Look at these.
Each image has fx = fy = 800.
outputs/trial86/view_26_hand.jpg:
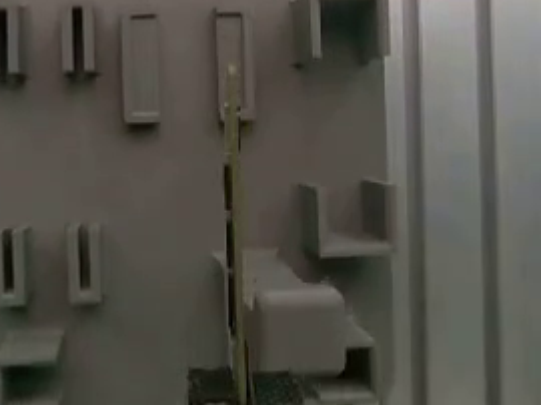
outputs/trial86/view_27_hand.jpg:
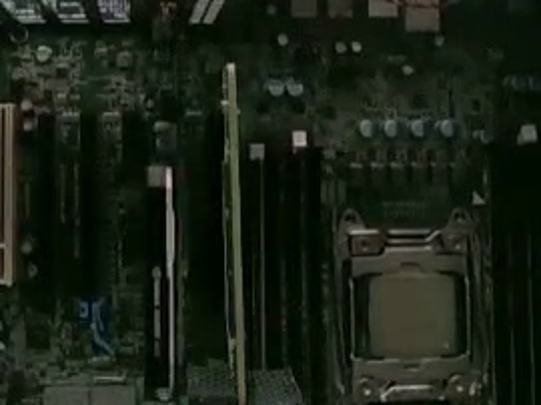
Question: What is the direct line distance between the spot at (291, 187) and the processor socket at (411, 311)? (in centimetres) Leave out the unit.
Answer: 8

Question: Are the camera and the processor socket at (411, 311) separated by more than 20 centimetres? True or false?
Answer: True.

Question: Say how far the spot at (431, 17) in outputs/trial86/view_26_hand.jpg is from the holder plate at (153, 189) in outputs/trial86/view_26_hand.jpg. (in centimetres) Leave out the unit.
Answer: 17

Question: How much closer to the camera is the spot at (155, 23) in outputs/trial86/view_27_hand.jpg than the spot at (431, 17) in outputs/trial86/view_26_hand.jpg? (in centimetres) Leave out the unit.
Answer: 6

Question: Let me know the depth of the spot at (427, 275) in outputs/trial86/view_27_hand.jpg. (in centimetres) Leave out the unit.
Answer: 41

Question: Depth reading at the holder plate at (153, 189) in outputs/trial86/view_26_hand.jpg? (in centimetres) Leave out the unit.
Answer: 40

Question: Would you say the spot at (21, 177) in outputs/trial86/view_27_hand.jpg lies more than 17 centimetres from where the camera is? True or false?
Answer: True.

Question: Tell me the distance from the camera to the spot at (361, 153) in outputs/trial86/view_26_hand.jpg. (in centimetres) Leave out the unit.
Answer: 42

